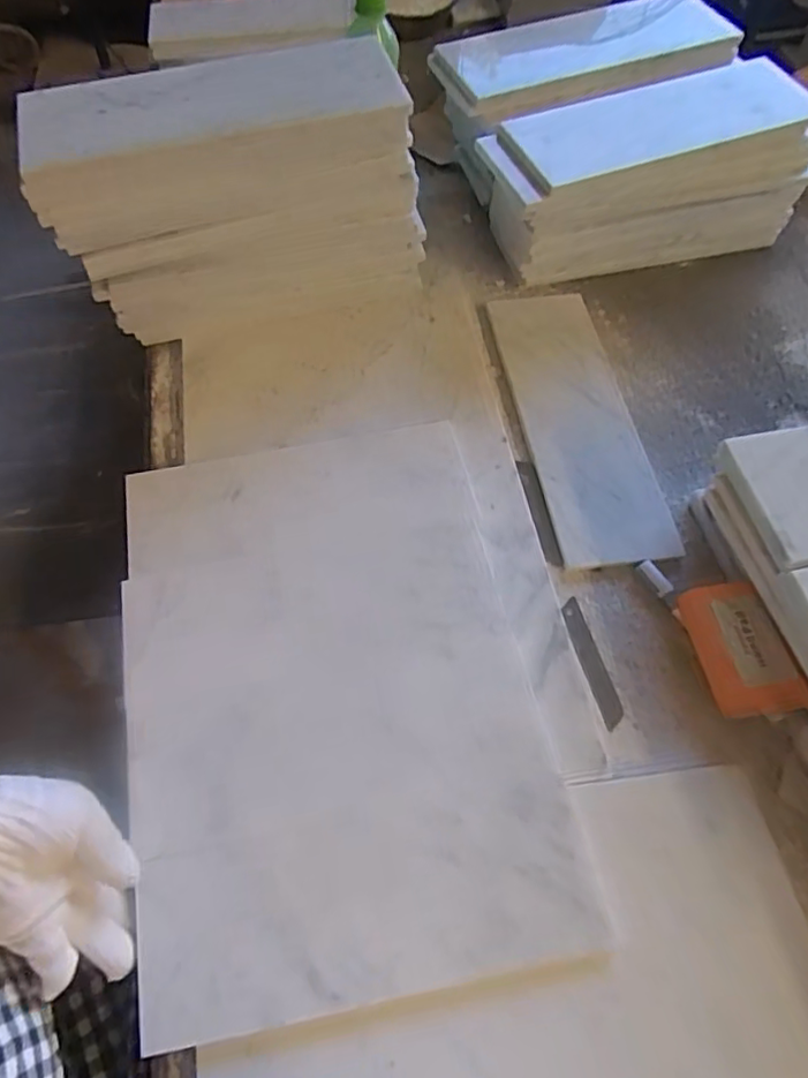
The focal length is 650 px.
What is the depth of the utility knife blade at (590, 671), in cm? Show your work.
Endpoints: (567, 600), (619, 726)
Physical size ≈ 10.6 cm
Apparent size = √((619 − 567)² + (726 − 600)²) = 136 px
Distance from the camera = focal length × physical size ÷ apparent size = 650 × 10.6 ÷ 136 = 50.7 cm
